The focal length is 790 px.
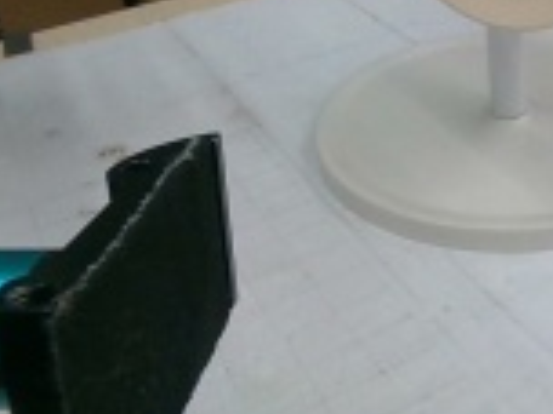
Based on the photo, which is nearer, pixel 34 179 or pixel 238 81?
pixel 34 179

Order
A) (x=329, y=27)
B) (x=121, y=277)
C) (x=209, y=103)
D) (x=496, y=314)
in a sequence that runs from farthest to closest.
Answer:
(x=329, y=27), (x=209, y=103), (x=496, y=314), (x=121, y=277)

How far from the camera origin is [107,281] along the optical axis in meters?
0.075

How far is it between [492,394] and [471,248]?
0.079 m

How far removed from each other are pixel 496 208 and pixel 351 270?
6.9 centimetres

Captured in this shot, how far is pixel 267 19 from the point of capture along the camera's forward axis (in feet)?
1.966

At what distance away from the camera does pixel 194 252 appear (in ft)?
0.305

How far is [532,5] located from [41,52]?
391 millimetres

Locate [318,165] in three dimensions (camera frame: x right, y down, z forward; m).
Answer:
(0.023, -0.022, 0.420)

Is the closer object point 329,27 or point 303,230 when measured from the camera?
point 303,230

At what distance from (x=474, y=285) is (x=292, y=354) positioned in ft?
0.259

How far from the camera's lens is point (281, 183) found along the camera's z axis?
1.349 feet

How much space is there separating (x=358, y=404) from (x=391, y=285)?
0.063 metres

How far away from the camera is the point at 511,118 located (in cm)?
39.9

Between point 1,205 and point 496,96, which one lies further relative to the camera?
point 1,205

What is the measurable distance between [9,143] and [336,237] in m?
0.228

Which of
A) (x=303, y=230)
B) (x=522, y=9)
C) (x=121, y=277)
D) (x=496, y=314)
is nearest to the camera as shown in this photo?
(x=121, y=277)

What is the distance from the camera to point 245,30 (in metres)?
0.587

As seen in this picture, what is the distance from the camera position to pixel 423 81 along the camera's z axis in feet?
1.475

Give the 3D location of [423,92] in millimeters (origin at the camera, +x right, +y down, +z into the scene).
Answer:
(83, -65, 439)

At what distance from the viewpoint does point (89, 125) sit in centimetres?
50.3

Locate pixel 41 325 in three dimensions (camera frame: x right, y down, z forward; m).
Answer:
(-0.018, 0.009, 0.068)

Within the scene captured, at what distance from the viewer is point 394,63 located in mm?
477
